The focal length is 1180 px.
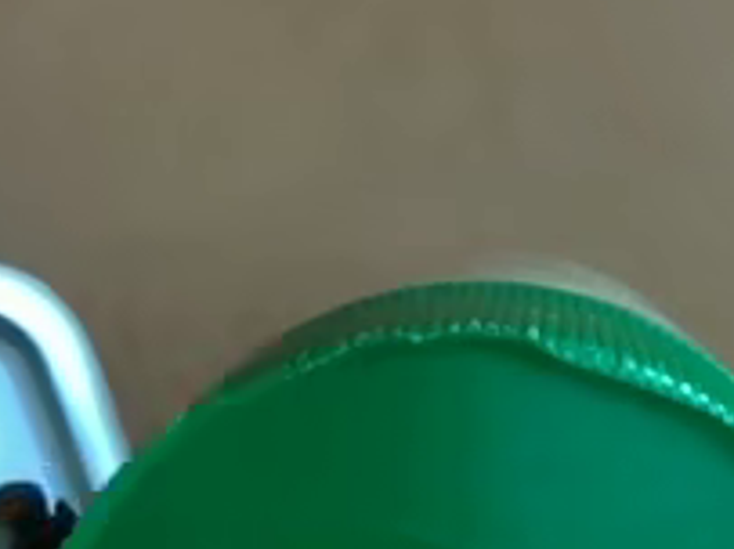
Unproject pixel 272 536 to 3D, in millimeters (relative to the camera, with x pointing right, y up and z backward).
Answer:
(-6, -17, -79)

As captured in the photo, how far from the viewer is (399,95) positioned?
25.6 cm

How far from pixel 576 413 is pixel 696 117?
0.161 meters

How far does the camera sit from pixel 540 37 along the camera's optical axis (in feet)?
0.784

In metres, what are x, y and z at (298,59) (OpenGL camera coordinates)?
(-0.015, 0.050, -0.269)

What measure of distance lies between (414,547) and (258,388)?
14mm

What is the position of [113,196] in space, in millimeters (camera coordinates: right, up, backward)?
(-61, 20, -298)

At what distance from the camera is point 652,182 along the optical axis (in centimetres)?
23.0

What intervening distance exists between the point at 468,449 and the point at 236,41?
0.213 m

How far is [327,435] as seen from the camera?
0.079 m

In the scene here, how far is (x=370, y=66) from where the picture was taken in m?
0.260

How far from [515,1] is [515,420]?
0.178 metres

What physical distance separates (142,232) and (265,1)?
2.55 inches

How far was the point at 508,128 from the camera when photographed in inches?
9.61

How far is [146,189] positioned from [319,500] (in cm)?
22.3

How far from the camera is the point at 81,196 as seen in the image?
0.995ft

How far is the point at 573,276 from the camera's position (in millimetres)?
239

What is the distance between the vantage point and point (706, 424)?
7.6 centimetres
